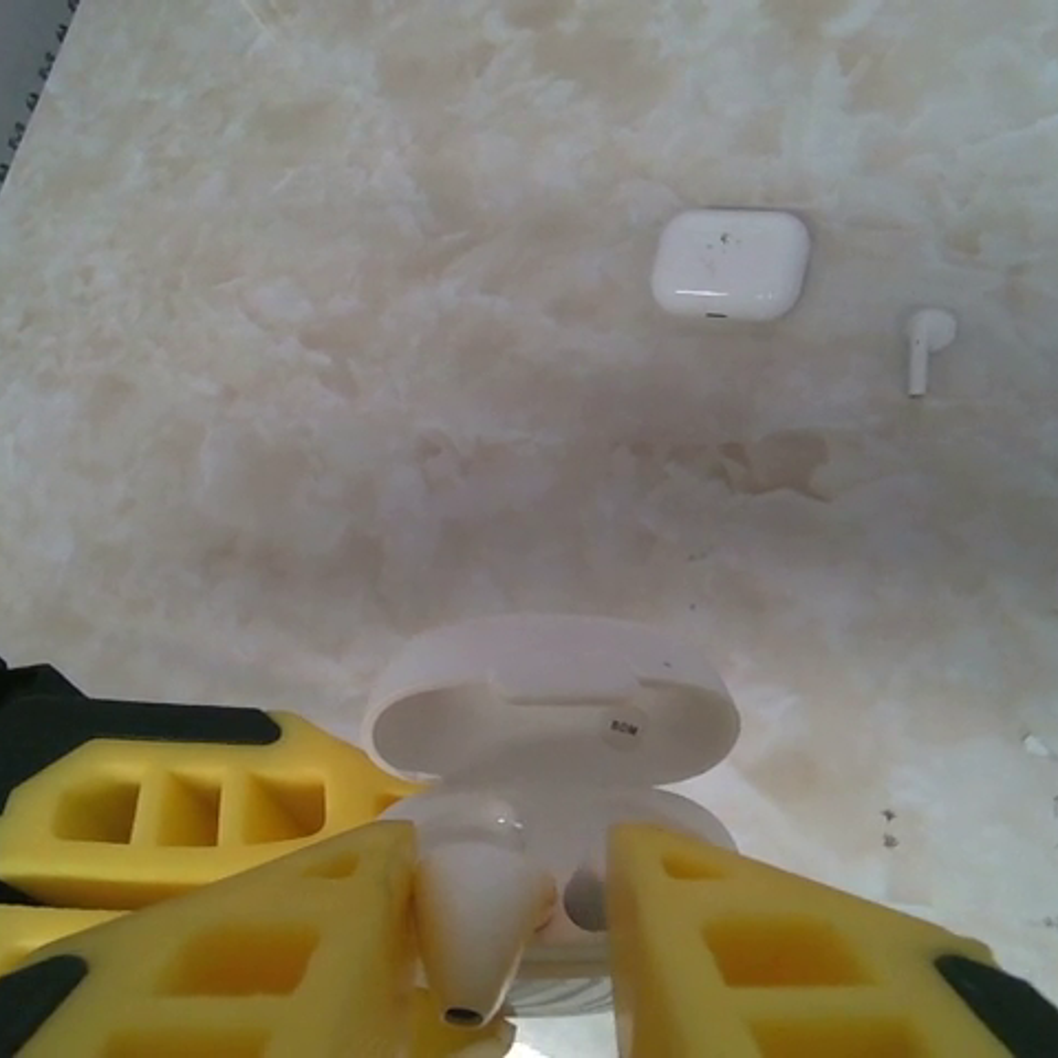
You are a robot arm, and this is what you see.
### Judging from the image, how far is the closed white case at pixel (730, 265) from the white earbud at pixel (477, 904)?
Around 11.9 inches

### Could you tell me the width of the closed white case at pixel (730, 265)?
Around 2.3 inches

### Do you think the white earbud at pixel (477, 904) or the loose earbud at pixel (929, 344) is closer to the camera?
The white earbud

